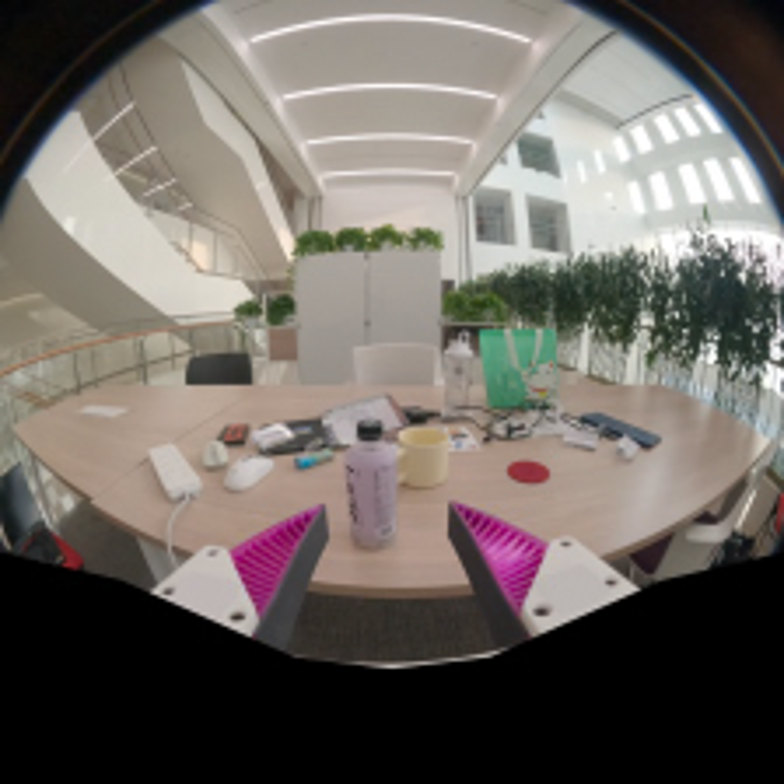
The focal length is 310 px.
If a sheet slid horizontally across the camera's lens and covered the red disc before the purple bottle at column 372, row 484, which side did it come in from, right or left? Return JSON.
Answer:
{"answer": "right"}
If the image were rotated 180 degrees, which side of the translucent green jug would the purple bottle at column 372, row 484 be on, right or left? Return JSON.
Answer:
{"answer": "right"}
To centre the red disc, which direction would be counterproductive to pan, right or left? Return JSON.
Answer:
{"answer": "left"}
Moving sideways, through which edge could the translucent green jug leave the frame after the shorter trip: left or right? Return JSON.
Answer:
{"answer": "right"}
